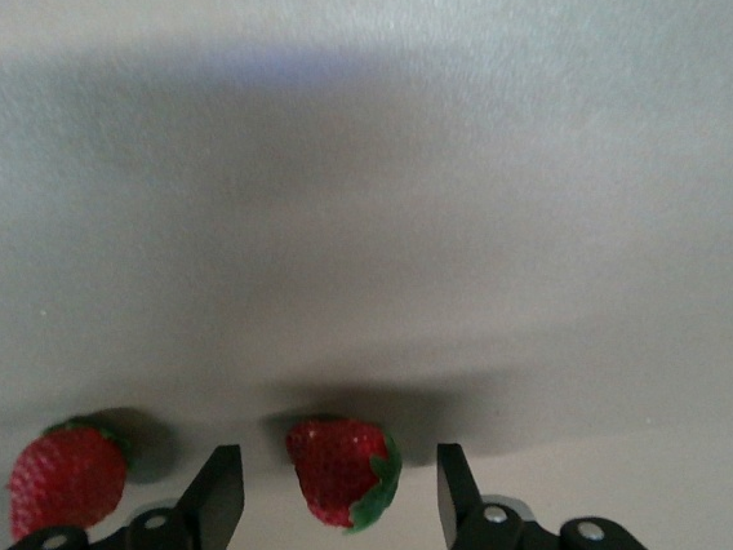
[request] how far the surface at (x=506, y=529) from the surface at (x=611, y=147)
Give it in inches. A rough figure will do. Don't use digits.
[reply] Four inches
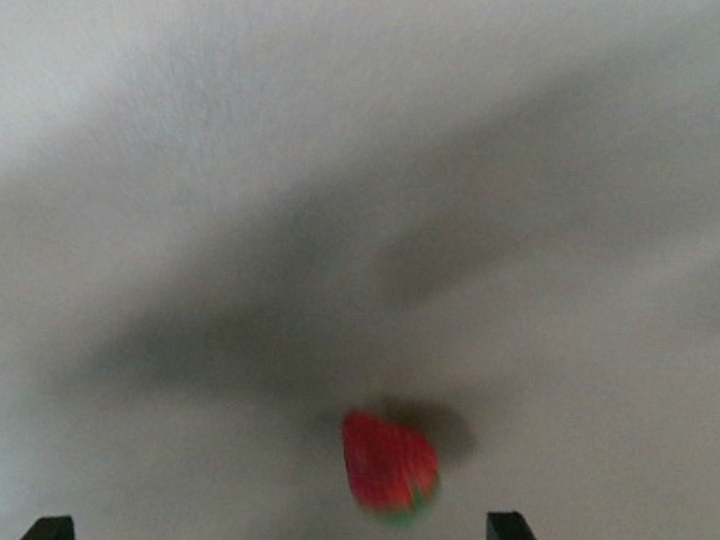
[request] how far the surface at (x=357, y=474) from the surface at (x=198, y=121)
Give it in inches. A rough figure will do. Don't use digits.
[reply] Five inches
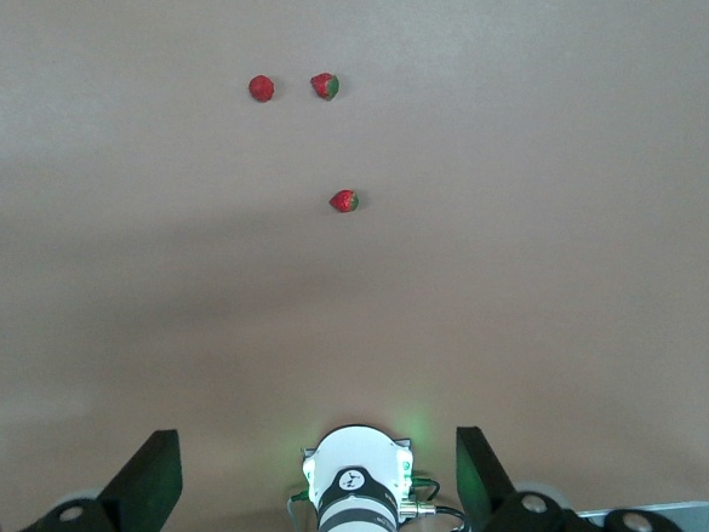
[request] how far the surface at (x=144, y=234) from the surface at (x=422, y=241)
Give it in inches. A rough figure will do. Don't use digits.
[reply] Sixteen inches
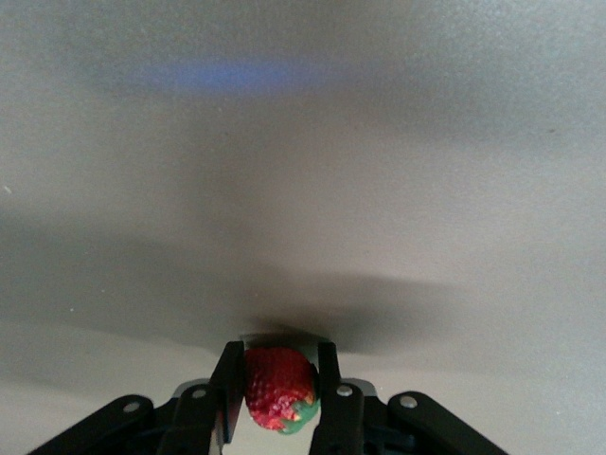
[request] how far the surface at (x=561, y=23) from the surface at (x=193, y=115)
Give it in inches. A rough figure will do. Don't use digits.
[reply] Four inches
